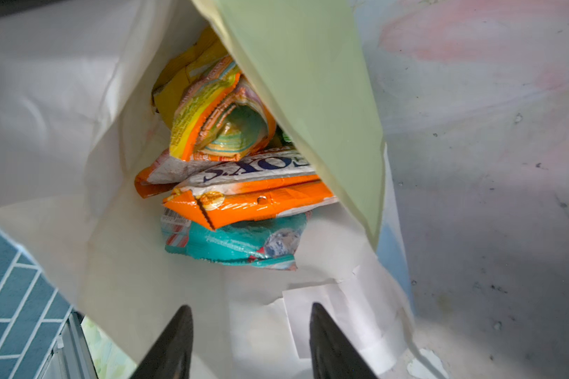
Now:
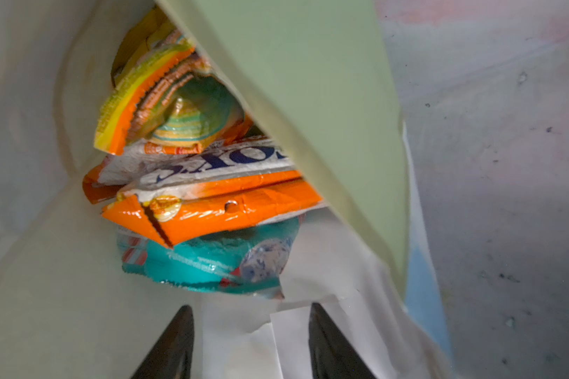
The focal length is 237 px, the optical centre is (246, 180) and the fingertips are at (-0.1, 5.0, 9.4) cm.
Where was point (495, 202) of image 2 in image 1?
[490, 224]
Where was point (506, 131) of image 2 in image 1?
[502, 163]
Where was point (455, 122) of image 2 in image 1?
[459, 152]
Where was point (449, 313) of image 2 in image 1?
[446, 316]
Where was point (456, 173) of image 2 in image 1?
[457, 196]
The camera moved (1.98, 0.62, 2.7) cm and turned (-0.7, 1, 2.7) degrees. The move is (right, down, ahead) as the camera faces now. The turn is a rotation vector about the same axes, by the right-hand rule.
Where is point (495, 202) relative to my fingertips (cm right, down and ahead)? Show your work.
In image 1: (490, 224)
Lens distortion: small
Corrected for the turn = (490, 224) rotated by (0.7, -1, -2.7) degrees = (483, 209)
Parallax in x = 483 - 495 = -12 px
Pixels from centre = 483 - 246 = 237 px
Depth = (focal length * move right - pixels from centre * move ahead) / parallax = (237 * 1.98 - 237 * 2.7) / (-12) = (469.26 - 639.9) / (-12) = -170.64 / (-12) = 14.2 cm
Right of the camera = (x - centre x) * depth / focal length = (495 - 246) * 14.2 / 237 = 14.9 cm
Down from the camera = (y - centre y) * depth / focal length = (202 - 180) * 14.2 / 237 = 1.3 cm
From the fingertips = (right, down, depth) - fingertips = (14.9, 1.3, 14.2) - (-0.1, 5.0, 9.4) = (15.0, -3.7, 4.8) cm
Between the fingers? no
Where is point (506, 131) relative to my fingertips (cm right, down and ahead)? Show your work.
In image 1: (502, 163)
Lens distortion: small, but non-square pixels can throw off triangulation
Depth by eye ≈ 14.4 cm
Right of the camera = (x - centre x) * depth / focal length = (506 - 246) * 14.4 / 237 = 15.8 cm
Down from the camera = (y - centre y) * depth / focal length = (131 - 180) * 14.4 / 237 = -3.0 cm
From the fingertips = (right, down, depth) - fingertips = (15.8, -3.0, 14.4) - (-0.1, 5.0, 9.4) = (15.9, -8.0, 5.0) cm
Between the fingers? no
